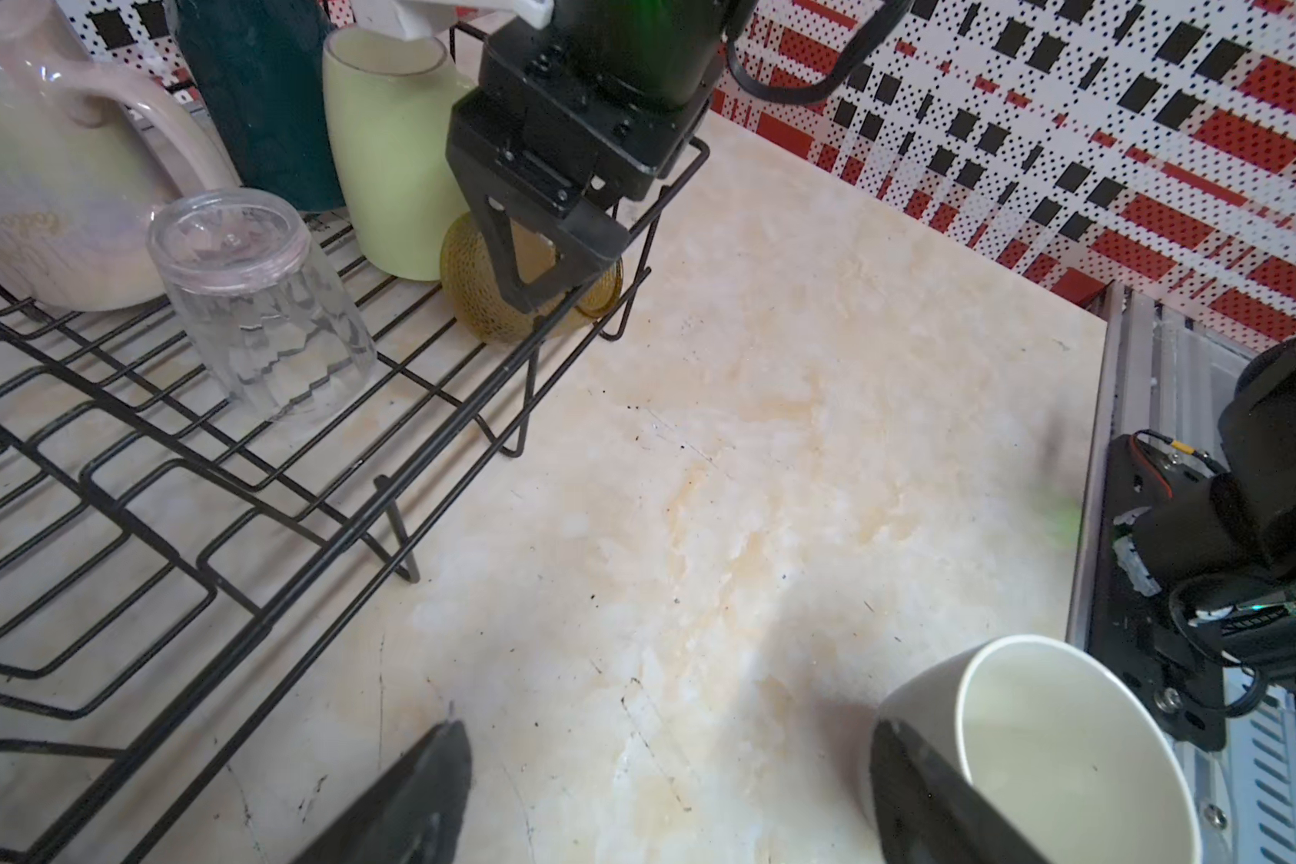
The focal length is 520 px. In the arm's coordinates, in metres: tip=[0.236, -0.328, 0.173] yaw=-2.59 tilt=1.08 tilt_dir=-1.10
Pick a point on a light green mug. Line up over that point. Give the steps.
Light green mug: pixel (394, 84)
Where the gripper would land: (609, 807)
Gap right in the picture ≈ -0.130 m
Gap up in the picture ≈ 0.273 m
Picture right, in the arm's axes = (cos(yaw), sin(yaw)) = (cos(-2.59), sin(-2.59)) = (-0.852, -0.524)
Picture up, in the arm's axes = (-sin(yaw), cos(yaw)) = (0.524, -0.852)
Move = gap right × picture right + gap up × picture up = -0.130 × (-0.852, -0.524) + 0.273 × (0.524, -0.852) = (0.254, -0.164) m
New position = tip + move = (0.236, -0.328) + (0.254, -0.164) = (0.490, -0.492) m
Length of the move = √(0.254² + (-0.164)²) = 0.302 m
Lined up before the move (within 0.02 m)? 0.302 ≥ 0.02, so no
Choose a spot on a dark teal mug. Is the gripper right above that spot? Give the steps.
Dark teal mug: pixel (251, 43)
Where the gripper would land: (609, 807)
Gap right in the picture ≈ -0.217 m
Gap up in the picture ≈ 0.314 m
Picture right, in the arm's axes = (cos(yaw), sin(yaw)) = (cos(-2.59), sin(-2.59)) = (-0.852, -0.524)
Picture up, in the arm's axes = (-sin(yaw), cos(yaw)) = (0.524, -0.852)
Move = gap right × picture right + gap up × picture up = -0.217 × (-0.852, -0.524) + 0.314 × (0.524, -0.852) = (0.349, -0.154) m
New position = tip + move = (0.236, -0.328) + (0.349, -0.154) = (0.585, -0.482) m
Length of the move = √(0.349² + (-0.154)²) = 0.381 m
Lined up (within 0.02 m)? 0.381 ≥ 0.02, so no
